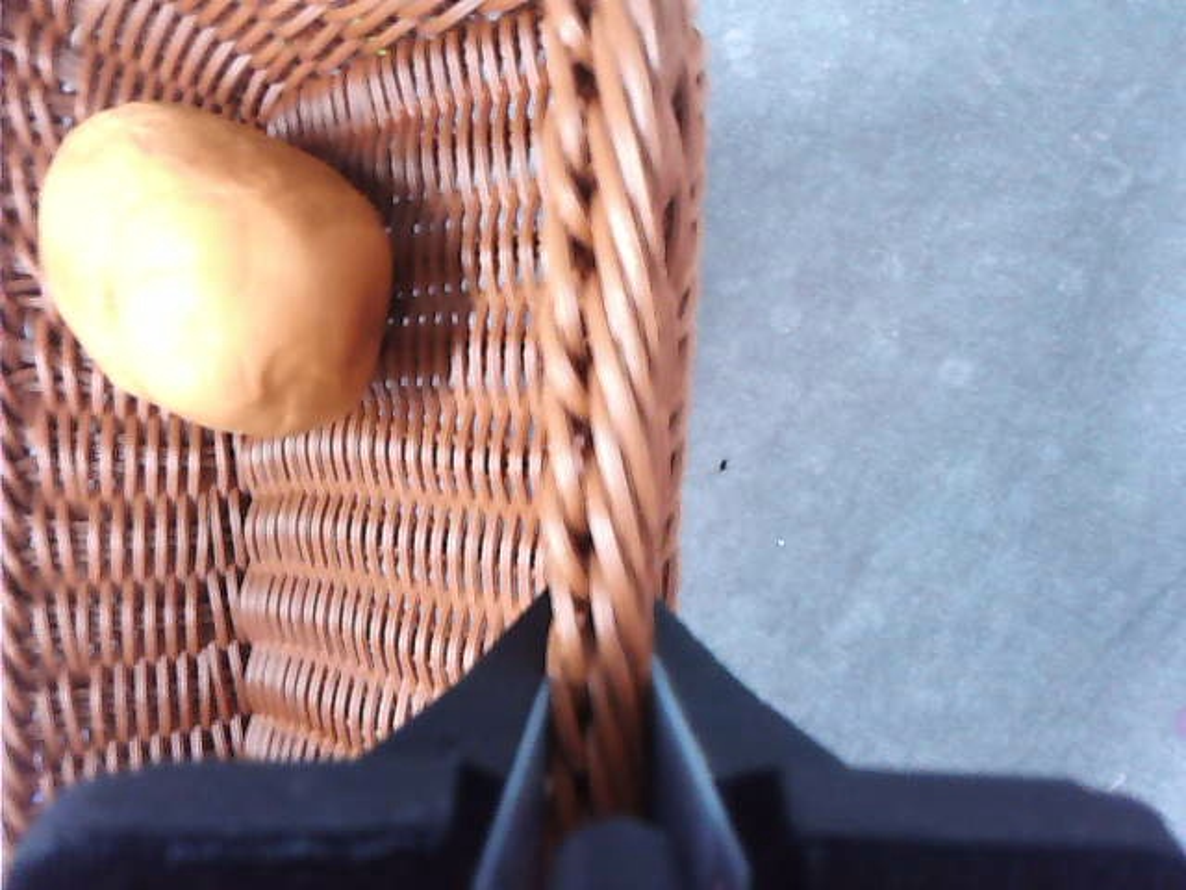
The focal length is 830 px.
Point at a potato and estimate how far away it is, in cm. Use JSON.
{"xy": [214, 269], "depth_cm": 14.4}
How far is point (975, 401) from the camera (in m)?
0.281
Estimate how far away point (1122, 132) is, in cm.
28.7
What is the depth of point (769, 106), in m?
0.331
